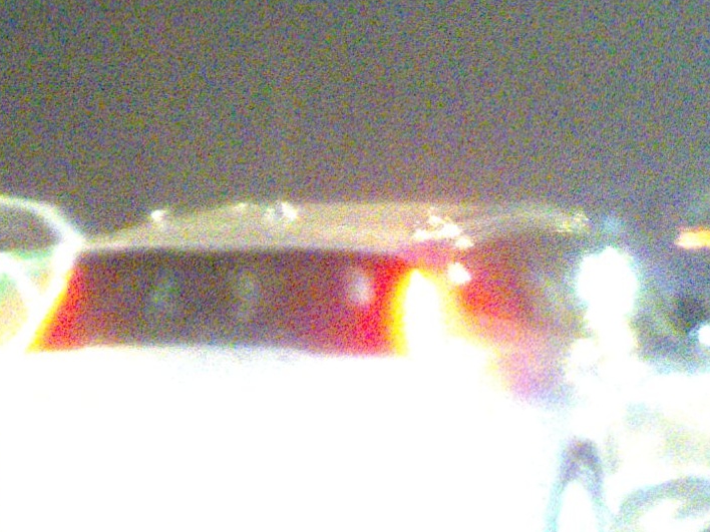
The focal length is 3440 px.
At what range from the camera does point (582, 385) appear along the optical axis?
10.7m

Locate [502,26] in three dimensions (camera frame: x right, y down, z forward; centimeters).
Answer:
(332, -537, 7797)

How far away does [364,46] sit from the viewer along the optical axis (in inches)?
2379

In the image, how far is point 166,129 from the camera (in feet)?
190

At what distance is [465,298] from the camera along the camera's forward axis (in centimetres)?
1006

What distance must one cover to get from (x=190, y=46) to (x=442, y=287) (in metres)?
51.5

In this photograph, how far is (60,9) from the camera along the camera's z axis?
59036 millimetres

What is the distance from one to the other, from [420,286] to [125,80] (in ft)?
162

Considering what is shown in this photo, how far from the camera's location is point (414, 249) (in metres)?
10.2

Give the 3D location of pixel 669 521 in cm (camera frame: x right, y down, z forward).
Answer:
(105, 85, 1166)

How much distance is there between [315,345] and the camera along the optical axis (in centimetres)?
989

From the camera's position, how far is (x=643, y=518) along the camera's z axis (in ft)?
38.0

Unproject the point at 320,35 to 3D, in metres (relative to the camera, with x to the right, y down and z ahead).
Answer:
(-0.60, -3.99, 59.94)

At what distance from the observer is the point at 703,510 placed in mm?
12114

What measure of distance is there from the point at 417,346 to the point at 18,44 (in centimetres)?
4334

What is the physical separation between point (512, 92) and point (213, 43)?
1609 centimetres
